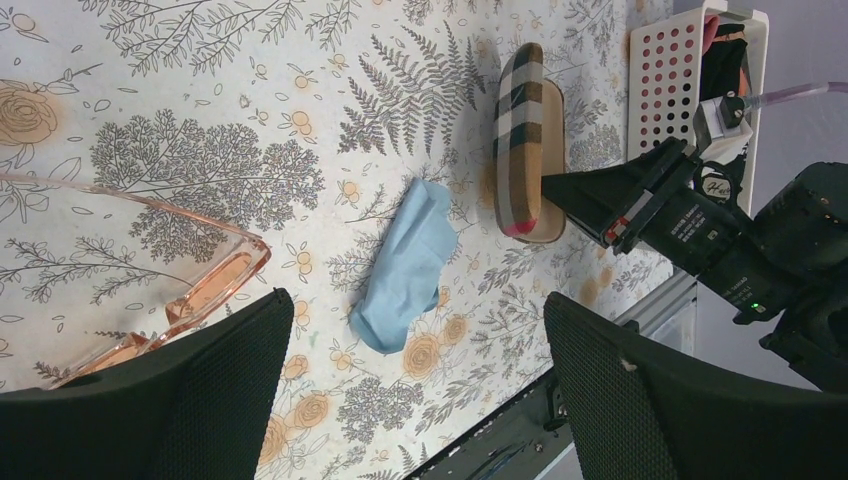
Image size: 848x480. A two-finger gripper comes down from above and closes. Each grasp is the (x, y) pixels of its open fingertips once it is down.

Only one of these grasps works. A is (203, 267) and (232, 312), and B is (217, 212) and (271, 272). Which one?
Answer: A

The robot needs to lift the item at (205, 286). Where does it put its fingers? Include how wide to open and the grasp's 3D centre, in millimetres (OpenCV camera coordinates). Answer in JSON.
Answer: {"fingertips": [[204, 266], [237, 309]], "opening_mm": 35, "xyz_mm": [-126, 27, 262]}

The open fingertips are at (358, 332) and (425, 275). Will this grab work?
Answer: No

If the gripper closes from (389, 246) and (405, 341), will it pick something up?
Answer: No

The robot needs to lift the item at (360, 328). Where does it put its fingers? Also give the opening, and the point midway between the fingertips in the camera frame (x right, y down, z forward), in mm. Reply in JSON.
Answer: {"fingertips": [[350, 283], [433, 314]], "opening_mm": 89, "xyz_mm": [-25, 45, 354]}

